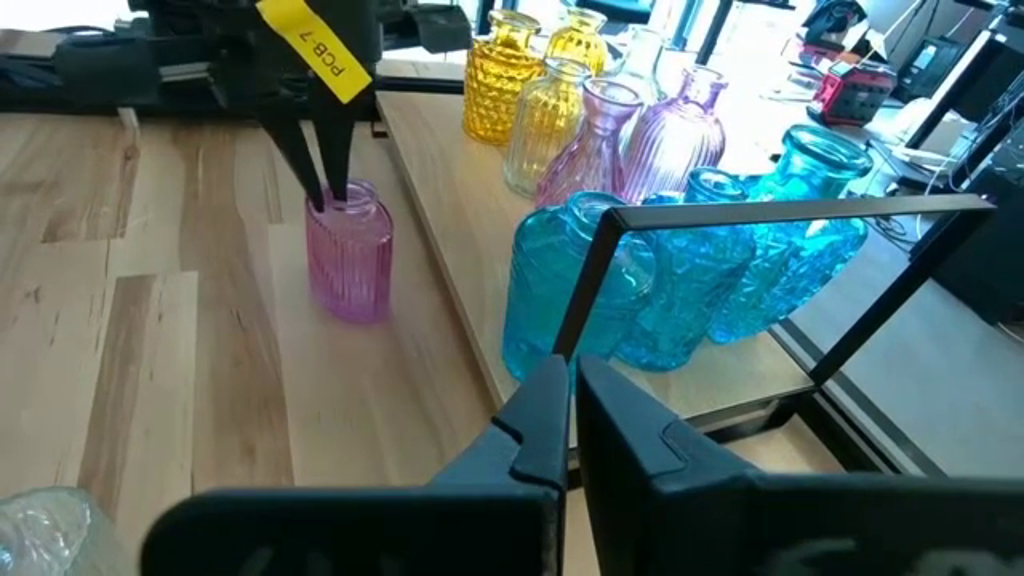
Quick one: in the image, is the blue vase near column 556, row 229 right of the teal-blue vase near column 805, row 248 or left of it? -> Left.
Seen in the photo, is the blue vase near column 556, row 229 positioned left or right of the pink vase near column 349, row 232? -> Right.
Does the pink vase near column 349, row 232 span more than 2.2 centimetres in width? Yes or no? -> Yes.
